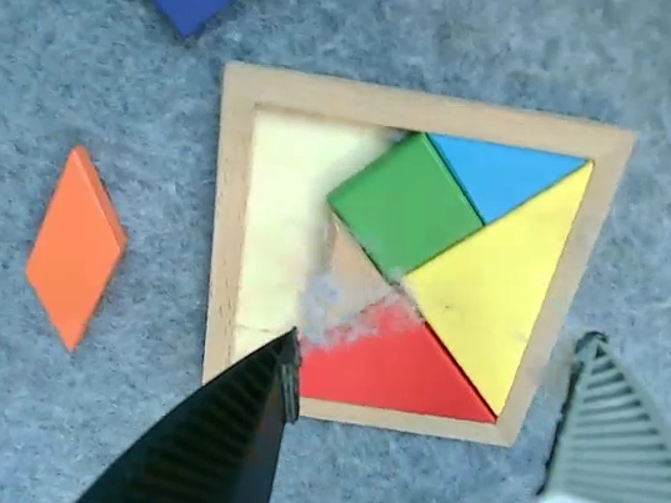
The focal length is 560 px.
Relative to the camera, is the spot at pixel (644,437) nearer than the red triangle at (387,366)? Yes
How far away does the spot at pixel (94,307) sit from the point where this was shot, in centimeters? 18.9
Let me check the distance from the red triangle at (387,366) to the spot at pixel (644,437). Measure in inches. 4.4
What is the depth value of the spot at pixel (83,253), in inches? 7.1
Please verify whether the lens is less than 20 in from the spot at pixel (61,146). Yes
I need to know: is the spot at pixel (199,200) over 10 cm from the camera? Yes
